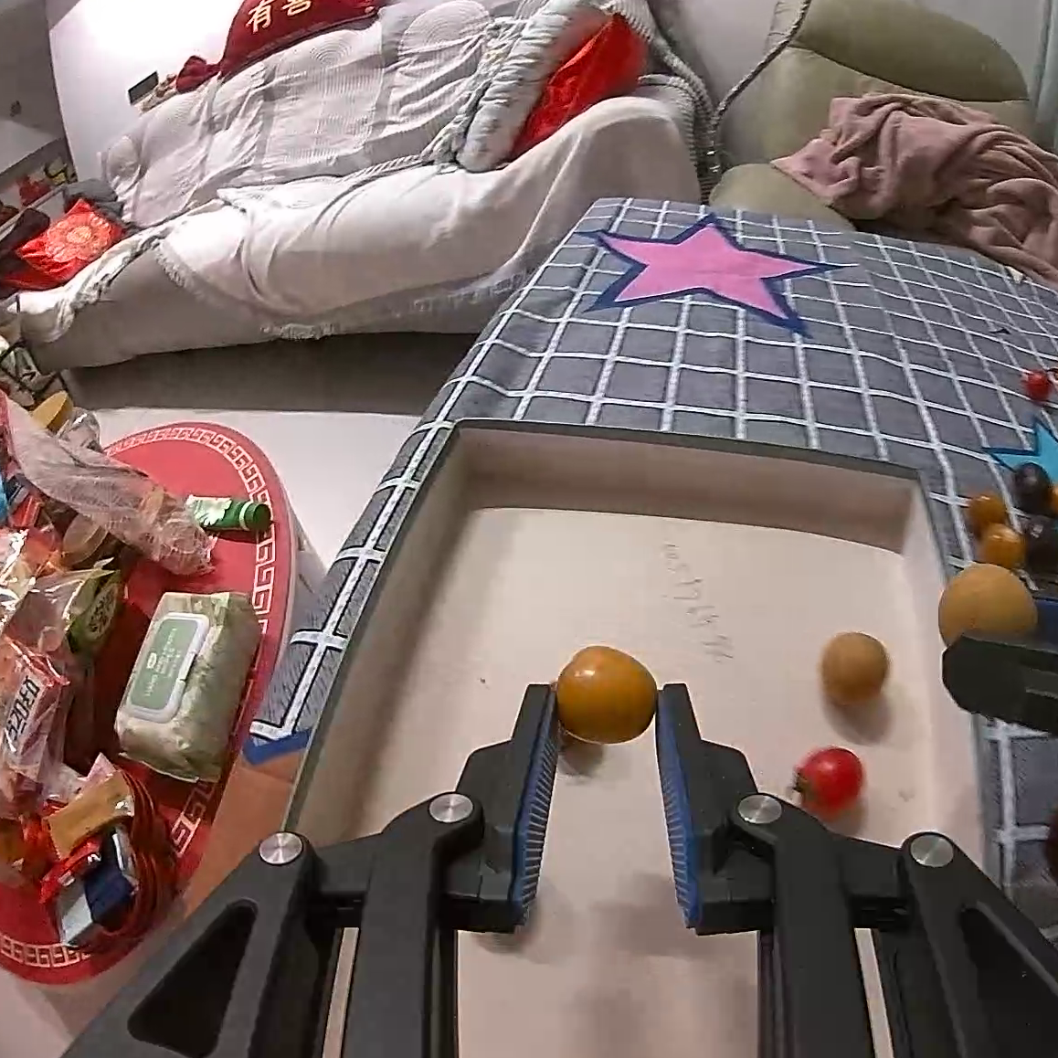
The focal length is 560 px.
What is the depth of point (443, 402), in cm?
28.7
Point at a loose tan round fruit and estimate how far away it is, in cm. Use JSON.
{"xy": [852, 666], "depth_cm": 17.1}
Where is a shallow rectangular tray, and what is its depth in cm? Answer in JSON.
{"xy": [675, 454], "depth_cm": 23.4}
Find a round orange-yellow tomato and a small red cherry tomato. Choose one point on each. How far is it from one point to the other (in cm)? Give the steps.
Round orange-yellow tomato: pixel (607, 694), depth ≈ 11.2 cm
Small red cherry tomato: pixel (830, 778), depth ≈ 15.2 cm
Gap across the image ≈ 7.8 cm
Depth gap = 15.2 - 11.2 = 4.0 cm
Distance = √(gap across the image² + depth gap²) = √(7.8² + 4.0²) = 8.8 cm
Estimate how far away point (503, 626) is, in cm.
20.9
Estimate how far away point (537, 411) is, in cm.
29.2
